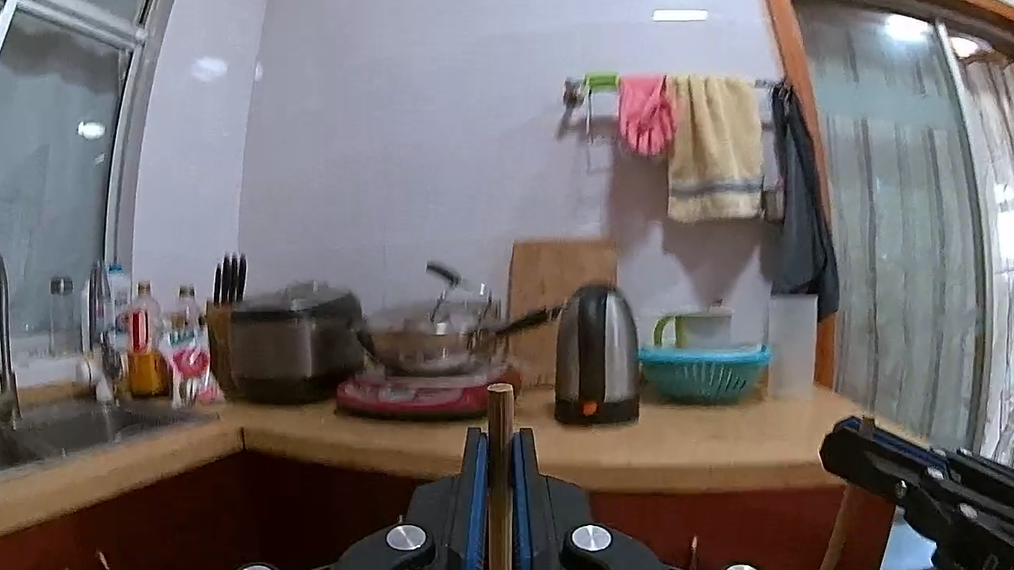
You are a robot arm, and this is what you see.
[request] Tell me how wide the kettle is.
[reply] 0.134 m
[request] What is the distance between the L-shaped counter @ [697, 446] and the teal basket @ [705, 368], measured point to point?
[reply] 0.237 m
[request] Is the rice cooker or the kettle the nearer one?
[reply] the kettle
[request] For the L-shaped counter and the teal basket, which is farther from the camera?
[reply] the teal basket
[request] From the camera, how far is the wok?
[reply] 0.871 m
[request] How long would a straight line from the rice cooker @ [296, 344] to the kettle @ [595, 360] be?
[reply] 0.571 m
